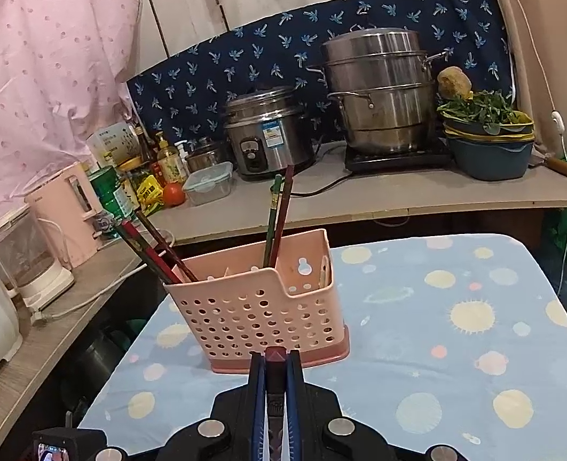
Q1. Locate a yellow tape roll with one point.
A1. I can't tell, because I don't see any yellow tape roll.

